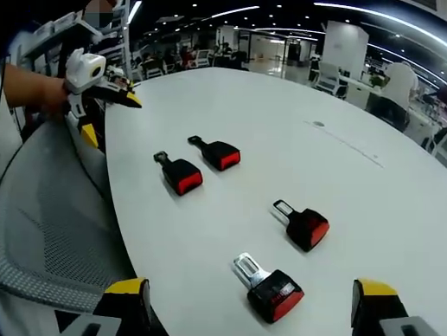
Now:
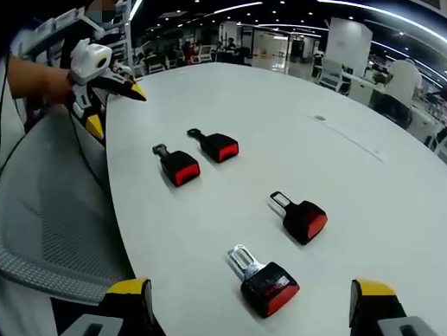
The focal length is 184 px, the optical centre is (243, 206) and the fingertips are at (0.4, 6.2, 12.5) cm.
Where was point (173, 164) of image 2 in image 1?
[175, 172]
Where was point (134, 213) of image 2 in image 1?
[137, 222]
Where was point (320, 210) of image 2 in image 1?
[322, 217]
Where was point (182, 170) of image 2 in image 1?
[185, 178]
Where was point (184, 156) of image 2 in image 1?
[186, 164]
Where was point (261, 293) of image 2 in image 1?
[268, 301]
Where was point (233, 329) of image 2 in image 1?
[240, 335]
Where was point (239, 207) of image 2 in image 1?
[243, 215]
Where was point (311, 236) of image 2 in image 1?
[314, 243]
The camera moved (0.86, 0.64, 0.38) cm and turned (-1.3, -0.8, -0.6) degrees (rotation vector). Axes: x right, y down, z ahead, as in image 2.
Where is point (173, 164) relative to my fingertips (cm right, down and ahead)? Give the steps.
Same point in image 1: (175, 172)
Lens distortion: small
Corrected for the turn = (175, 172) rotated by (1.3, 0.8, 0.6) degrees = (178, 167)
Shift in x = 178 - 173 = 5 px, too small to triangulate
Depth by eye ≈ 29.4 cm
Right of the camera ≈ -12.0 cm
Down from the camera ≈ -7.2 cm
From the fingertips = (right, down, depth) - fingertips = (-12.0, -7.2, 29.4) - (0.4, 6.2, 12.5) = (-12.4, -13.4, 16.9) cm
Between the fingers? no
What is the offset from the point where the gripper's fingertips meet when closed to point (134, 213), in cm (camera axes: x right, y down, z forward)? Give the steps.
Same point in image 1: (137, 222)
Lens distortion: too large to triangulate
Depth by eye ≈ 26.1 cm
Right of the camera ≈ -17.6 cm
Down from the camera ≈ 1.1 cm
From the fingertips = (right, down, depth) - fingertips = (-17.6, 1.1, 26.1) - (0.4, 6.2, 12.5) = (-18.0, -5.1, 13.6) cm
Between the fingers? no
